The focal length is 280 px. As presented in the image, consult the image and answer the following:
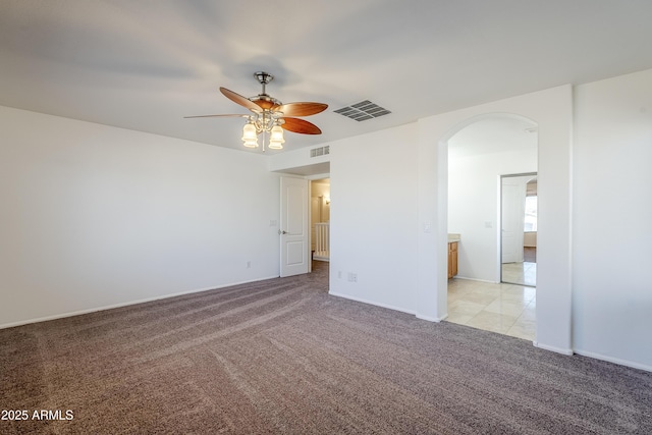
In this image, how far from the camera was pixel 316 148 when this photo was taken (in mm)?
5090

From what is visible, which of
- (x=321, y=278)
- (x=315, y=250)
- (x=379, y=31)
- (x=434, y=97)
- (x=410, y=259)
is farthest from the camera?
(x=315, y=250)

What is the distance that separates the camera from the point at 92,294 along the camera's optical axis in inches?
153

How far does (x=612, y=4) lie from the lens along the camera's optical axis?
5.56 ft

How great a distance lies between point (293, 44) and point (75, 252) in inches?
158

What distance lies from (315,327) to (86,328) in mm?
2741

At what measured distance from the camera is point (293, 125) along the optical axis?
8.95 feet

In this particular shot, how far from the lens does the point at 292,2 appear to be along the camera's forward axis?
66.1 inches

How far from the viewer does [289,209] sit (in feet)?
20.6

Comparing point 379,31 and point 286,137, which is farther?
point 286,137

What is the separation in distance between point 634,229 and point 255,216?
211 inches

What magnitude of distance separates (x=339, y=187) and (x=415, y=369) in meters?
3.01

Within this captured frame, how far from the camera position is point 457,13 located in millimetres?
1774

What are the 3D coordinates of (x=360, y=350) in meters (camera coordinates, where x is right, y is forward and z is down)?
(0.34, 2.77, 1.34)

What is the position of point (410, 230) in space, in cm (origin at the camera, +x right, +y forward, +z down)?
(118, 389, 19)

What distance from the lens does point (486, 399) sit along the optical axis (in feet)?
6.69

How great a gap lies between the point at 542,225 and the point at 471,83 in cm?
162

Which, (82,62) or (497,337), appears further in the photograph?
(497,337)

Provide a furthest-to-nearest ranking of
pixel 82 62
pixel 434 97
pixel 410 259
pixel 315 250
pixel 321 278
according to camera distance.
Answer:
pixel 315 250
pixel 321 278
pixel 410 259
pixel 434 97
pixel 82 62

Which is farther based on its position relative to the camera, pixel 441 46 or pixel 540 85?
pixel 540 85

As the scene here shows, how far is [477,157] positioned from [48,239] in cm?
730

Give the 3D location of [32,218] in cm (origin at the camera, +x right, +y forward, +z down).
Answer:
(-371, 349, 1)

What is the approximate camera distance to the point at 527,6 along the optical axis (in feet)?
5.61
